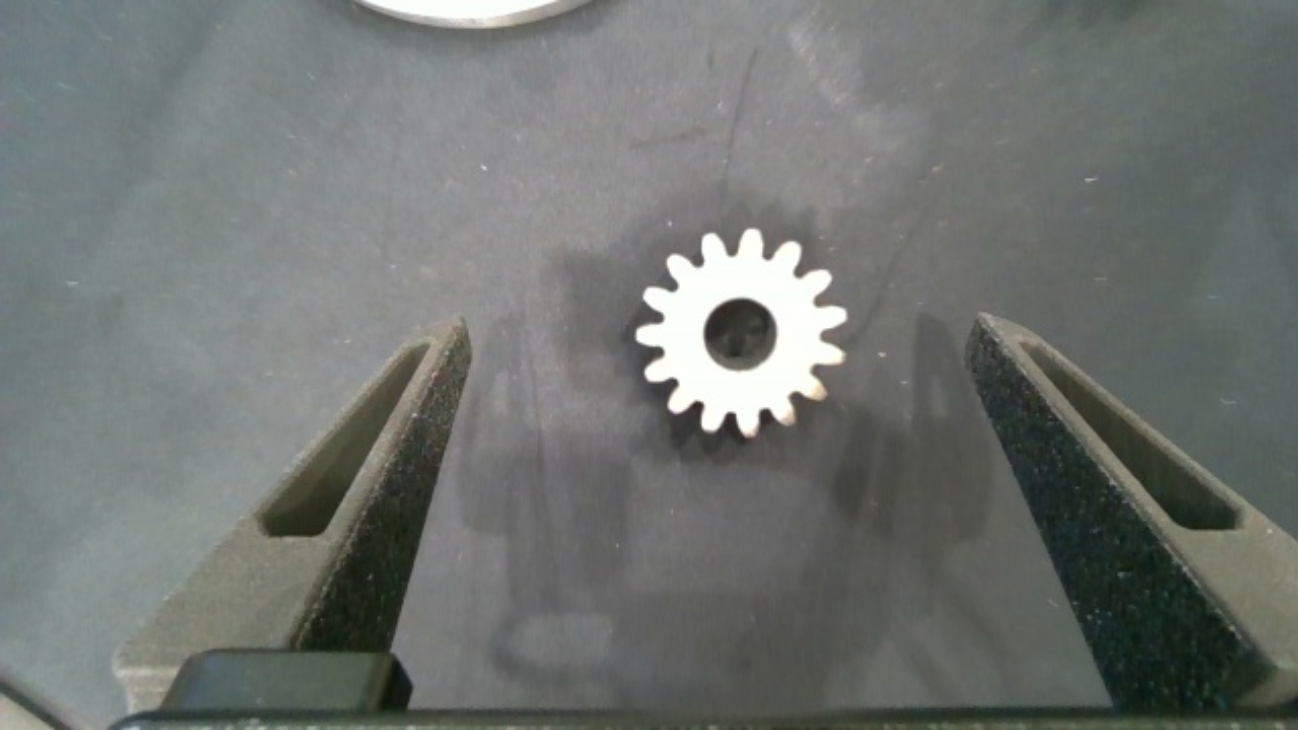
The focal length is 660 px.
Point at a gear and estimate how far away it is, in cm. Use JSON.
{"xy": [755, 372], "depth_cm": 13.4}
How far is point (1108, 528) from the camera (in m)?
0.09
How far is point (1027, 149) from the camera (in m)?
0.14
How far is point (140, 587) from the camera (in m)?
0.18
